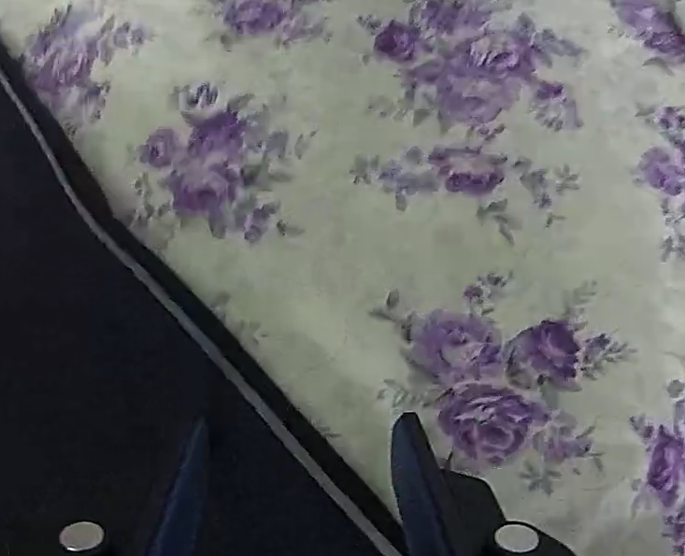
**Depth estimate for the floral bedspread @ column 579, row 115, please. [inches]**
6.8 inches.

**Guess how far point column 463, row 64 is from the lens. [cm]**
18.5 centimeters.

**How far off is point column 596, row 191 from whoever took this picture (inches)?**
6.4 inches.

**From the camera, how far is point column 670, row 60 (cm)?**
18.3 centimeters.

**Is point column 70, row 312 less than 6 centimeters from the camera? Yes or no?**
No.

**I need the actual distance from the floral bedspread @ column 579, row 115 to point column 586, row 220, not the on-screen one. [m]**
0.041 meters.

